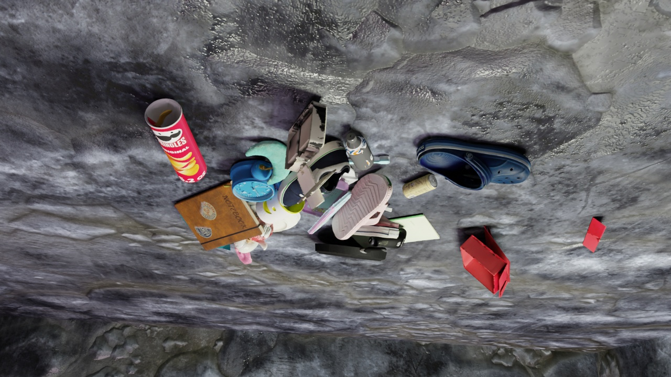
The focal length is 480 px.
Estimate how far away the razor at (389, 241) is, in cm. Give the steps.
Edge pixels: (369, 243), (406, 232)
Real span across the view ≈ 11.0 cm
Span in the image = sqrt((406 - 369)^2 + (243 - 232)^2) = 39 px
Depth = focal length * real span / span in the image = 480 * 11.0 / 39 = 135.4 cm
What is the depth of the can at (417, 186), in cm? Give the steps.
Edge pixels: (403, 193), (436, 179)
Real span across the view ≈ 8.8 cm
Span in the image = sqrt((436 - 403)^2 + (193 - 179)^2) = 36 px
Depth = focal length * real span / span in the image = 480 * 8.8 / 36 = 117.3 cm
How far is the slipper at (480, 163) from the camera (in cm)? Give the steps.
Edge pixels: (416, 155), (529, 174)
Real span across the view ≈ 24.7 cm
Span in the image = sqrt((529 - 416)^2 + (174 - 155)^2) = 115 px
Depth = focal length * real span / span in the image = 480 * 24.7 / 115 = 103.1 cm
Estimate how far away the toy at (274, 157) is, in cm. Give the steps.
Edge pixels: (256, 143), (284, 178)
Real span across the view ≈ 9.9 cm
Span in the image = sqrt((284 - 256)^2 + (178 - 143)^2) = 45 px
Depth = focal length * real span / span in the image = 480 * 9.9 / 45 = 105.6 cm
